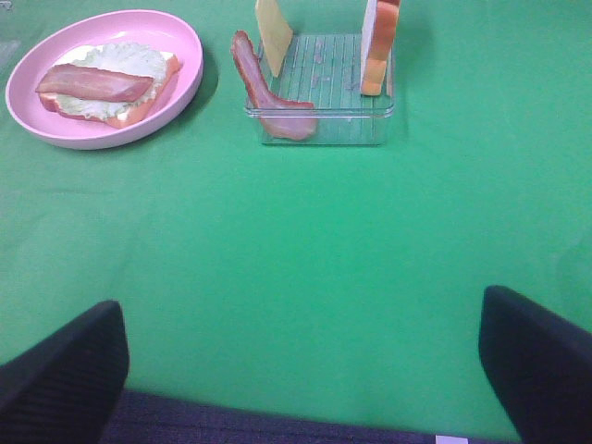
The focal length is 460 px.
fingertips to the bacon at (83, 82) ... 17.7 inches
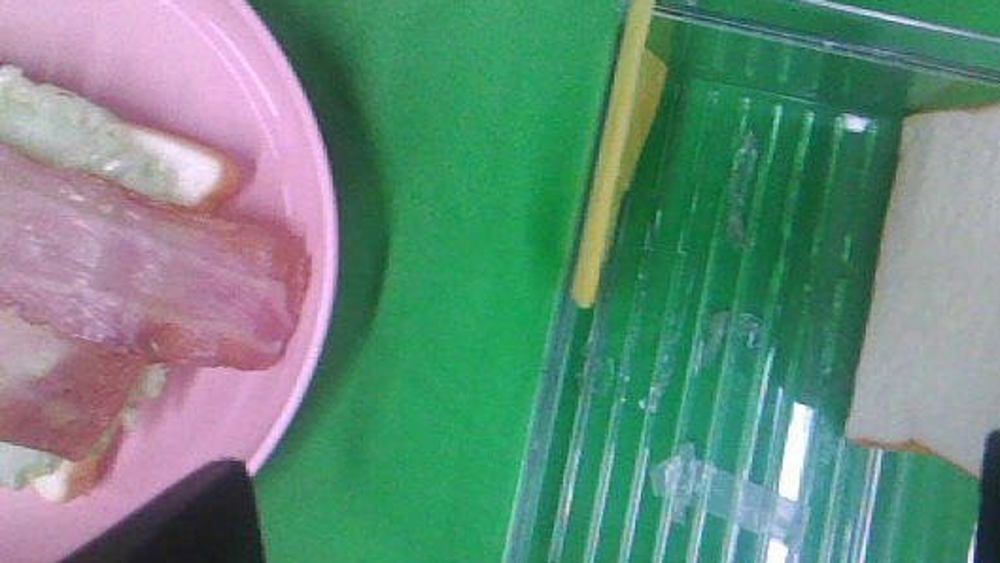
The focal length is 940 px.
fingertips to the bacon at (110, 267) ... 8.0 inches
